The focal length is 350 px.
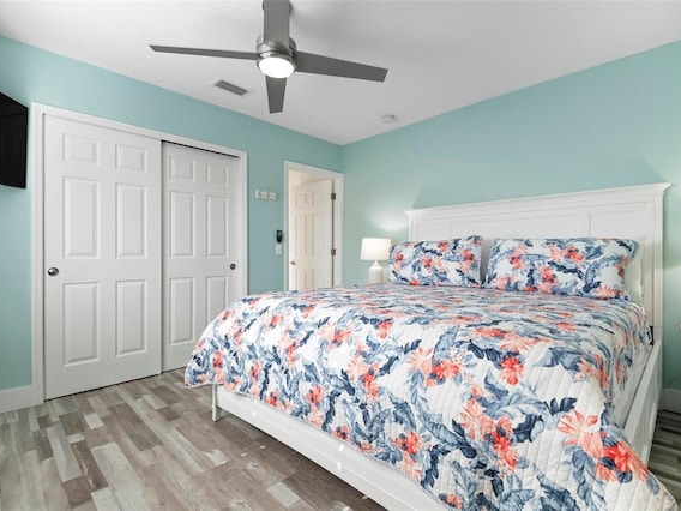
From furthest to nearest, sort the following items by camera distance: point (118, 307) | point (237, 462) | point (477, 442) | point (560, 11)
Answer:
point (118, 307)
point (560, 11)
point (237, 462)
point (477, 442)

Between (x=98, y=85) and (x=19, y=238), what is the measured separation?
1246 mm

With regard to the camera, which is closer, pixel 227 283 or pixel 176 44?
pixel 176 44

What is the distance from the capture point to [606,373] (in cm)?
103

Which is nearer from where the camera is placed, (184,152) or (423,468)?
(423,468)

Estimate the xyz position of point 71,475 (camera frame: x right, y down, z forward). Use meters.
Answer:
(-1.22, 1.00, 1.61)

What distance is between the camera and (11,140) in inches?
88.4

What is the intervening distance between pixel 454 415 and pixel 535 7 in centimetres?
225

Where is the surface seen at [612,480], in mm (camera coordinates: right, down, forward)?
(619, 511, 784)

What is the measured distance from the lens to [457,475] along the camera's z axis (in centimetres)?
102

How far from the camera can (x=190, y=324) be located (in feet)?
10.7

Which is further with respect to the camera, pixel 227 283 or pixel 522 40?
pixel 227 283

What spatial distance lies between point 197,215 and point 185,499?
2.39m

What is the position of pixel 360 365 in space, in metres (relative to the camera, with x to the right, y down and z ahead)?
(0.08, 0.42, 1.33)

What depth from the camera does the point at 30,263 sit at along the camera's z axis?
2409mm

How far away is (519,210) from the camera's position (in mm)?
2961

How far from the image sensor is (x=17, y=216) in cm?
236

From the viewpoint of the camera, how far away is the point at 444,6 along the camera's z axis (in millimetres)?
1986

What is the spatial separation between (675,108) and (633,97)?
0.26 m

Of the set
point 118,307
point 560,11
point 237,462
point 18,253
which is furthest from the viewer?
point 118,307

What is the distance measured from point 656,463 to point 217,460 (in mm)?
2153

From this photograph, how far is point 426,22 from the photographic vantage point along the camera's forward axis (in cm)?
212

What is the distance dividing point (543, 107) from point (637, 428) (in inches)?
99.6
